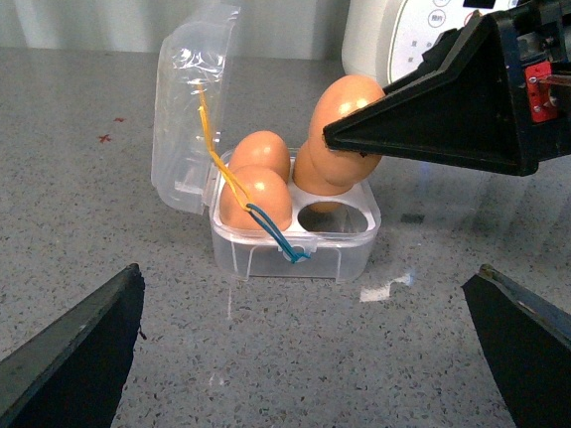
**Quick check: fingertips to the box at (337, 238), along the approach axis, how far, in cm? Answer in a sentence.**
For the fingertips to be even with the box at (337, 238), the arm must advance 9.9cm.

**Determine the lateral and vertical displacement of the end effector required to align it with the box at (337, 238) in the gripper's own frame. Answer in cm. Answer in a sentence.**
Aligning the claw with the box at (337, 238) in gripper coordinates takes 2.8cm to the right and 6.0cm down.

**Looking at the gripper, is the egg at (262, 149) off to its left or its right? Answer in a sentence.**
To center on the egg at (262, 149), the arm must translate left.

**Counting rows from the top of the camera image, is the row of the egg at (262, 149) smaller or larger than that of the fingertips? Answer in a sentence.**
The row number is smaller for the egg at (262, 149).

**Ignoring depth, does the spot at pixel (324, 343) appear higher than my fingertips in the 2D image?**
Nope.

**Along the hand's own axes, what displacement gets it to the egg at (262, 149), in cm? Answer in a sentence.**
The hand-frame displacement from the fingertips to the egg at (262, 149) is 1.3cm to the left, 3.2cm down and 15.6cm forward.

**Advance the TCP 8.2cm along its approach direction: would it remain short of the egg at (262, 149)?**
yep

